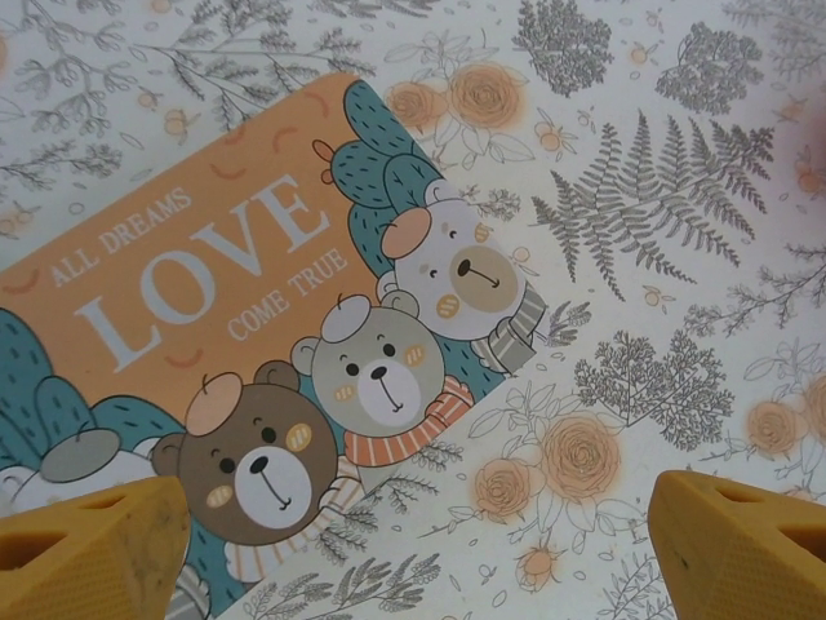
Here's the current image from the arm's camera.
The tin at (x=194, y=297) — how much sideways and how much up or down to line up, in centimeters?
Adjust 7.4 centimetres to the left and 0.3 centimetres up.
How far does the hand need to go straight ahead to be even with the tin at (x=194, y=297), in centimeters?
About 8.4 centimetres.
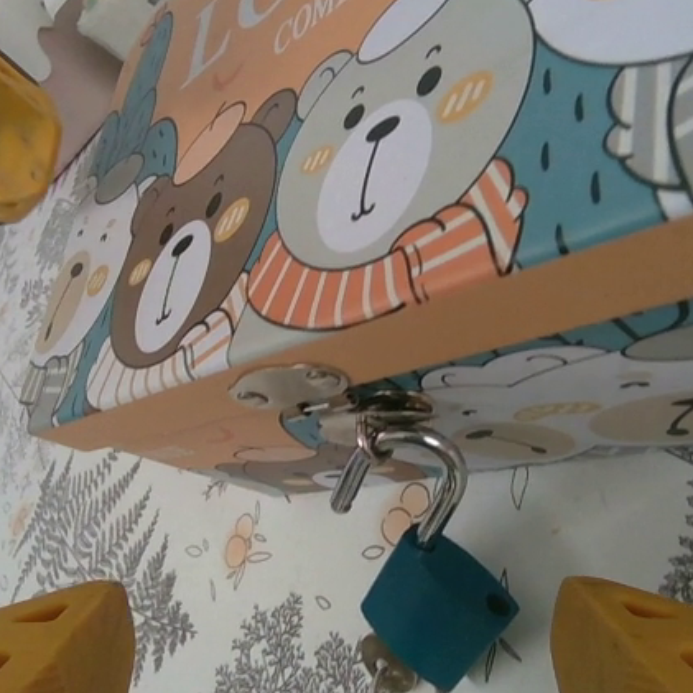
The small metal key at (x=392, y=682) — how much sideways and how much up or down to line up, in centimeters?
Adjust 1.1 centimetres to the right and 5.0 centimetres down.
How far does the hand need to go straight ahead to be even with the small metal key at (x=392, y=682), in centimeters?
About 2.8 centimetres.
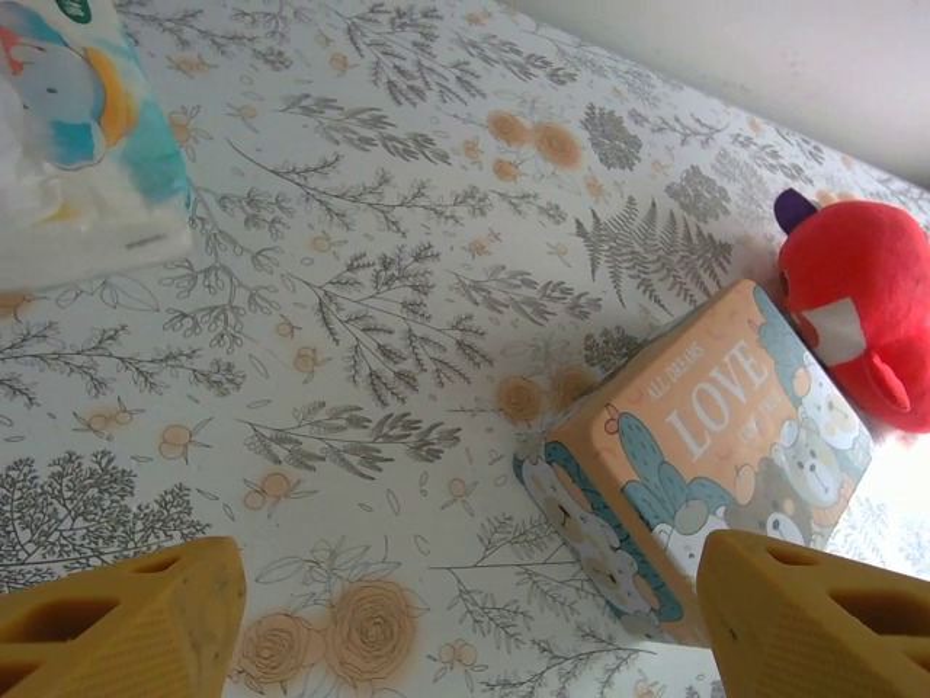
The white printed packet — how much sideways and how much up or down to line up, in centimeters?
Adjust 15.4 centimetres to the left and 5.4 centimetres up.
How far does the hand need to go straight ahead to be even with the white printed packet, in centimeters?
About 16.5 centimetres.
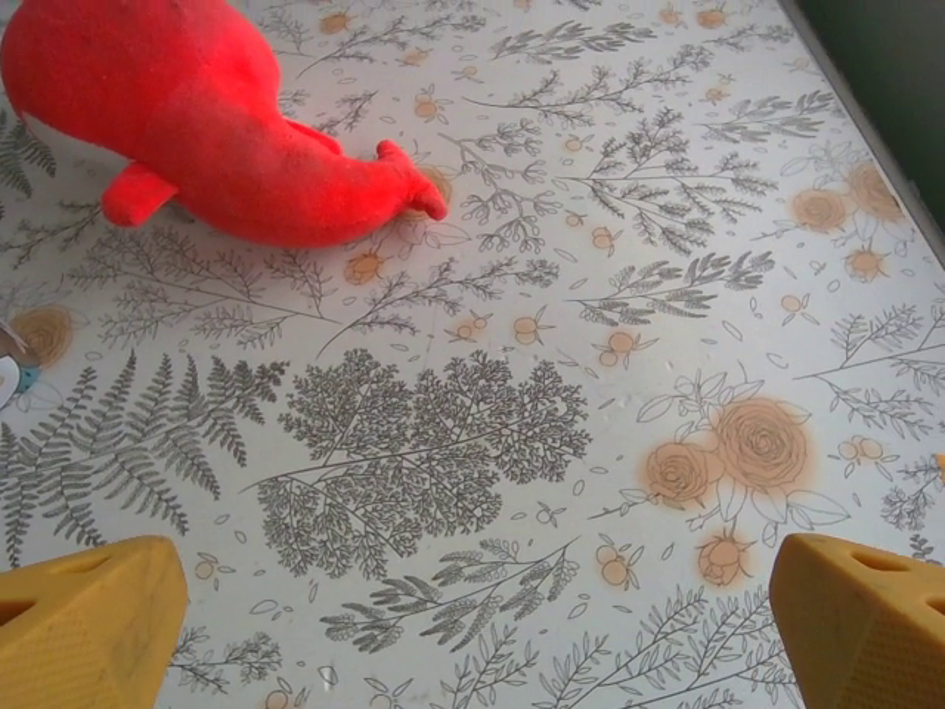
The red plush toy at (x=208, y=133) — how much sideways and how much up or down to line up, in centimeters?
Adjust 12.4 centimetres to the left and 4.5 centimetres up.
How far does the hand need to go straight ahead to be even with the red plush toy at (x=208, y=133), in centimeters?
About 21.7 centimetres.
